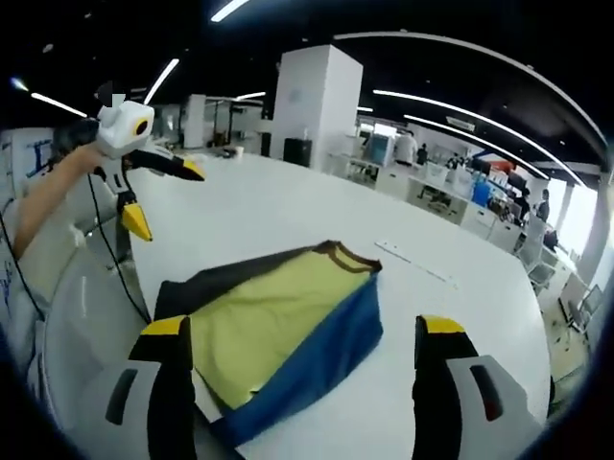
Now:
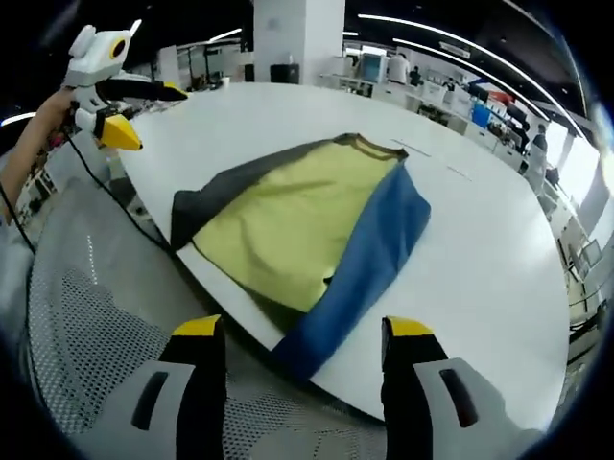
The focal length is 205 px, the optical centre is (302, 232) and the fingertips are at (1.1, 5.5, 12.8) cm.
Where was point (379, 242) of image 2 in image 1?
[318, 360]
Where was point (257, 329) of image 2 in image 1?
[205, 405]
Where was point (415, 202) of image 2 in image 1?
[369, 325]
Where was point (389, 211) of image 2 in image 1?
[340, 330]
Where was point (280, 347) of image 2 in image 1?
[217, 423]
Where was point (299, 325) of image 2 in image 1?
[228, 417]
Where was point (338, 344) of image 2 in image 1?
[255, 436]
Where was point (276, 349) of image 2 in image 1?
[214, 423]
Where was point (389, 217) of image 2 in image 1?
[338, 336]
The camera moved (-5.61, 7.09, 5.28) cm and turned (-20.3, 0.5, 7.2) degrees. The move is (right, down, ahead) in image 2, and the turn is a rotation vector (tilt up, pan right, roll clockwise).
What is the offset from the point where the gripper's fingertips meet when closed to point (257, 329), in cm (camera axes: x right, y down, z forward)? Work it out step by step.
In image 1: (205, 405)
Lens distortion: too large to triangulate
Depth ≈ 17.7 cm
Right of the camera ≈ -4.3 cm
Down from the camera ≈ 9.2 cm
Offset = (right, down, depth) - fingertips = (-4.3, 9.2, 17.7) - (1.1, 5.5, 12.8) = (-5.4, 3.7, 4.9) cm
If I closed now, would that point be between the fingertips? no
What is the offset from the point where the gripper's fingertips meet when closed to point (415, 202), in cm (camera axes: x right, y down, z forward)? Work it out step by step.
In image 1: (369, 325)
Lens distortion: too large to triangulate
Depth ≈ 27.8 cm
Right of the camera ≈ 17.4 cm
Down from the camera ≈ -4.7 cm
Offset = (right, down, depth) - fingertips = (17.4, -4.7, 27.8) - (1.1, 5.5, 12.8) = (16.3, -10.2, 15.0) cm
If I closed now, would that point be between the fingertips? no
